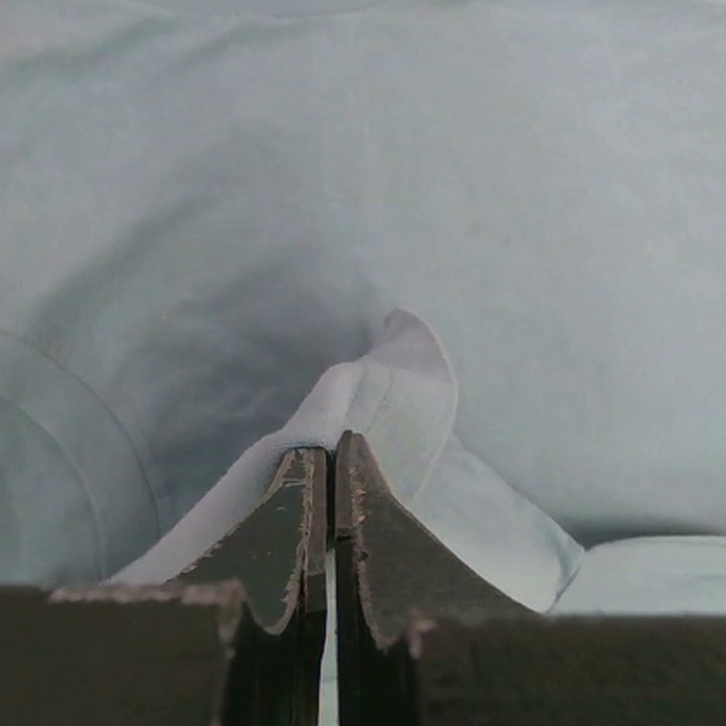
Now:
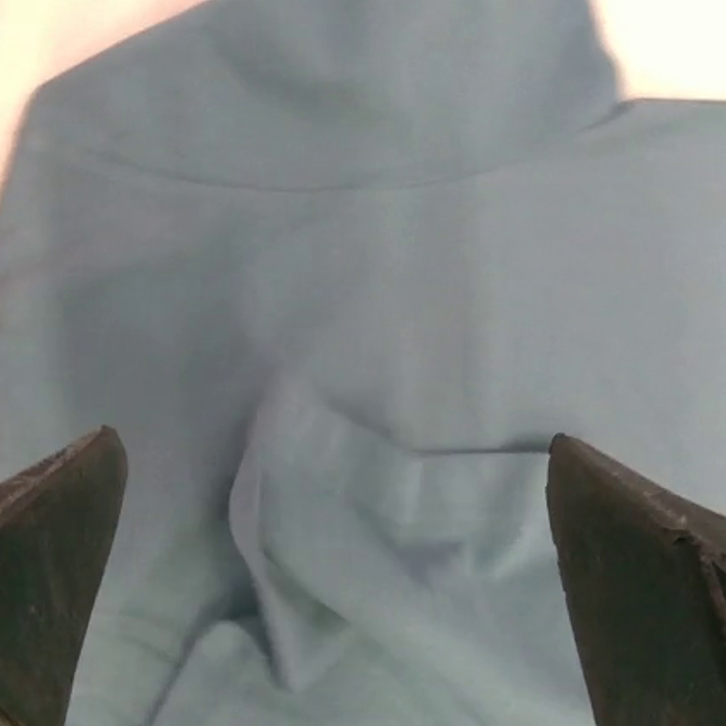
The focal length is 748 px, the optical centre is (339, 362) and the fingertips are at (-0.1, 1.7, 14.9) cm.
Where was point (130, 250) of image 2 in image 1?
[51, 45]
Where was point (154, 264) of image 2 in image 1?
[72, 57]
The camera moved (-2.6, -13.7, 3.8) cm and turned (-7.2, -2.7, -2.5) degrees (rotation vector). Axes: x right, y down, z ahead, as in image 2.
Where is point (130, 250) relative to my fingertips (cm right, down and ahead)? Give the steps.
In image 1: (51, 45)
Lens distortion: small
Corrected for the turn = (51, 45) rotated by (7.2, 2.7, 2.5) degrees = (90, -79)
Shift in y = -79 - 250 = -329 px
Pixels from centre = -79 - 362 = -441 px
Depth = (focal length × move down - pixels from centre × move ahead) / shift = (748 × (-13.7) - (-441) × 3.8) / (-329) = (-10247.6 - (-1675.8)) / (-329) = -8571.8 / (-329) = 26.1 cm
Right of the camera = (x - centre x) × depth / focal length = (130 - 339) × 26.1 / 748 = -7.3 cm
Down from the camera = (y - centre y) × depth / focal length = (250 - 362) × 26.1 / 748 = -3.9 cm
Offset = (right, down, depth) - fingertips = (-7.3, -3.9, 26.1) - (-0.1, 1.7, 14.9) = (-7.2, -5.6, 11.2) cm
Is that point where the fingertips would close? no
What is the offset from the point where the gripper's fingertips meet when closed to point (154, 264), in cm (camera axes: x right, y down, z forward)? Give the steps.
In image 1: (72, 57)
Lens distortion: small
Corrected for the turn = (72, 57) rotated by (7.2, 2.7, 2.5) degrees = (112, -65)
Shift in y = -65 - 264 = -329 px
Pixels from centre = -65 - 362 = -427 px
Depth = (focal length × move down - pixels from centre × move ahead) / shift = (748 × (-13.7) - (-427) × 3.8) / (-329) = (-10247.6 - (-1622.6)) / (-329) = -8625 / (-329) = 26.2 cm
Right of the camera = (x - centre x) × depth / focal length = (154 - 339) × 26.2 / 748 = -6.5 cm
Down from the camera = (y - centre y) × depth / focal length = (264 - 362) × 26.2 / 748 = -3.4 cm
Offset = (right, down, depth) - fingertips = (-6.5, -3.4, 26.2) - (-0.1, 1.7, 14.9) = (-6.4, -5.1, 11.3) cm
Is that point where the fingertips would close? no
